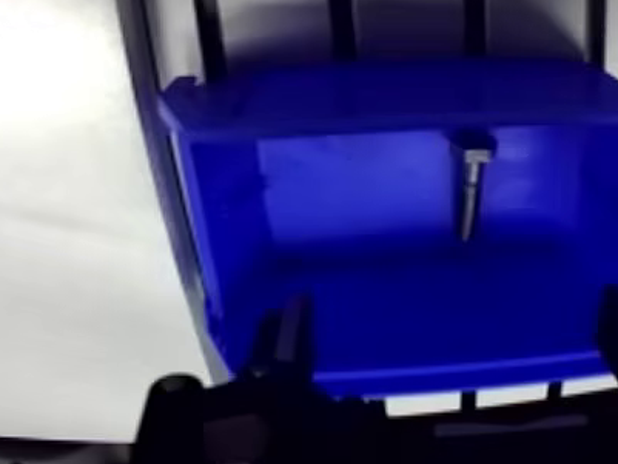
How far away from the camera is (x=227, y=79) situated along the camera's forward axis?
21.1cm

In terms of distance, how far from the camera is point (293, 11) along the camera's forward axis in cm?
20.8

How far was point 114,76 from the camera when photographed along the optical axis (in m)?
0.210

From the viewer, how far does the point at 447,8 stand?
0.205 metres

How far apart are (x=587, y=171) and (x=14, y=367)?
0.302 metres

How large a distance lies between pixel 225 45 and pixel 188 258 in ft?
0.303

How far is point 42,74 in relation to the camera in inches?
8.25

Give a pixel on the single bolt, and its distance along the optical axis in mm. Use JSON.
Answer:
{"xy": [470, 185], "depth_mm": 227}

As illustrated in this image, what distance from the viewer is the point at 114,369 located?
28.7 cm

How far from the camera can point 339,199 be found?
0.804 ft

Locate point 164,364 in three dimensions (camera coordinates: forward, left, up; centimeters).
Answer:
(28.4, 7.3, -6.6)

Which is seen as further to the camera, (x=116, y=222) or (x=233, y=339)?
(x=116, y=222)

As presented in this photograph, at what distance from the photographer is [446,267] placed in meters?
0.244

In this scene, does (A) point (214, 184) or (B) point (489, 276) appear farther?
(B) point (489, 276)

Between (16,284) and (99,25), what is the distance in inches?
5.31

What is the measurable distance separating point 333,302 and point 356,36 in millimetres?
104

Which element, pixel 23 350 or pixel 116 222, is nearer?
pixel 116 222

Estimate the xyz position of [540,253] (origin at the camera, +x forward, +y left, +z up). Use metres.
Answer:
(0.244, -0.100, -0.009)
